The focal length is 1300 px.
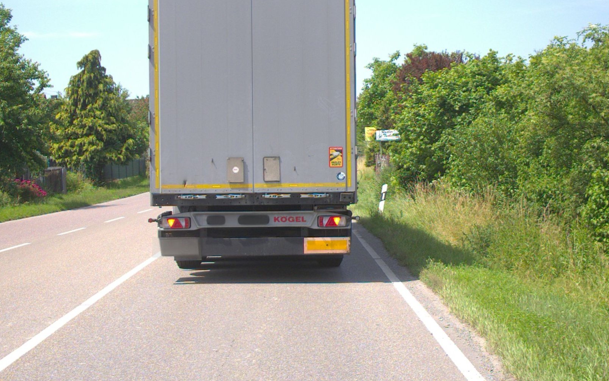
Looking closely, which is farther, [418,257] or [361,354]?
[418,257]

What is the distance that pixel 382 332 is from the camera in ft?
38.1

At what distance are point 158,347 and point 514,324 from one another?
295 cm

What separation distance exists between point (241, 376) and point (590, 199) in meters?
13.6

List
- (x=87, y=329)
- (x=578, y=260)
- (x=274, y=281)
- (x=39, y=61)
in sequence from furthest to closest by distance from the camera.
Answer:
1. (x=39, y=61)
2. (x=578, y=260)
3. (x=274, y=281)
4. (x=87, y=329)

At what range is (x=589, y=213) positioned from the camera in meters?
21.5

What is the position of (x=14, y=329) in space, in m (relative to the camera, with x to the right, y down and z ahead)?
(-2.67, 1.27, 11.93)

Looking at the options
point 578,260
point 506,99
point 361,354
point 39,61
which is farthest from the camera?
point 39,61

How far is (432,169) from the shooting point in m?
39.3

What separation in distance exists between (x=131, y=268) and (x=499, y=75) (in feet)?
61.8

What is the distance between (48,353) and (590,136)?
16.9m

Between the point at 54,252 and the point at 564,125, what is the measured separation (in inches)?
359

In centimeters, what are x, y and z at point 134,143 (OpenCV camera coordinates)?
(-930, -253, 7117)

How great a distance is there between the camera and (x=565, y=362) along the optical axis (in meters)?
8.71

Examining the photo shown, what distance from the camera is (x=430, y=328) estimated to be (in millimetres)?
11919

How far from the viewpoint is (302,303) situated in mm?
14174

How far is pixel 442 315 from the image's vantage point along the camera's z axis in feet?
42.2

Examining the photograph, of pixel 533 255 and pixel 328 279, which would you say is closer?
pixel 328 279

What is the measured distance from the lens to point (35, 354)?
10366 millimetres

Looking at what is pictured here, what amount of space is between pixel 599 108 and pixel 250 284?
8.78 meters

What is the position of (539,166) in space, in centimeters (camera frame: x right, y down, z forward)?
(489, -49, 2705)

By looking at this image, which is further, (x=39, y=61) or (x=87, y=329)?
(x=39, y=61)

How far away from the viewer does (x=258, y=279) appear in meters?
16.9
